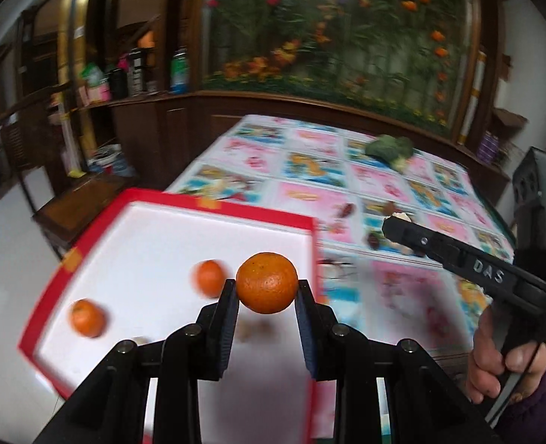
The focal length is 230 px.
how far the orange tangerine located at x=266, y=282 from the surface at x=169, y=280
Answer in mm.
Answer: approx 146 mm
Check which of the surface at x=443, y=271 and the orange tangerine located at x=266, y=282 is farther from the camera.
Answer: The surface at x=443, y=271 is farther.
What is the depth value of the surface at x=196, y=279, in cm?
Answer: 18.5 cm from the camera.
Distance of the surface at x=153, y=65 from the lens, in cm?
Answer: Approximately 115.5 cm.
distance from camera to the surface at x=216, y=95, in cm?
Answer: It's roughly 124.2 cm from the lens.
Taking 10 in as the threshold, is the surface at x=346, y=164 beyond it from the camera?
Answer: Yes.
